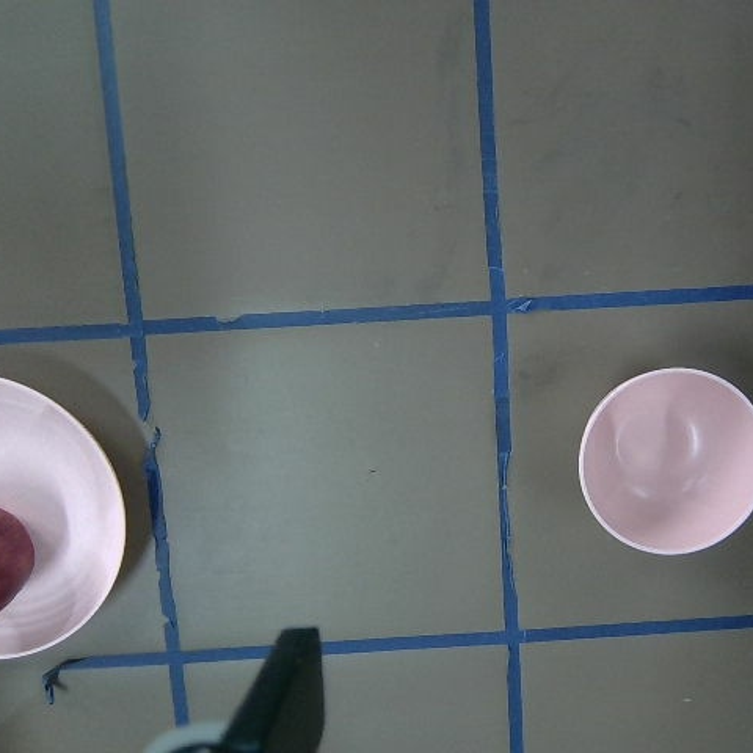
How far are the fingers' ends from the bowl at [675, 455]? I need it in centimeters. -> 36.7 centimeters
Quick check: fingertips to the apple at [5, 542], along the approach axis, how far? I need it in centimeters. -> 29.9 centimeters
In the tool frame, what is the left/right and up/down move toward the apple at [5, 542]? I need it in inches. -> 12.8 inches to the left, then 3.1 inches down
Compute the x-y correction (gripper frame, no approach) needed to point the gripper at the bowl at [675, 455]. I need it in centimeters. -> 11.7 centimeters to the right, then 3.2 centimeters down
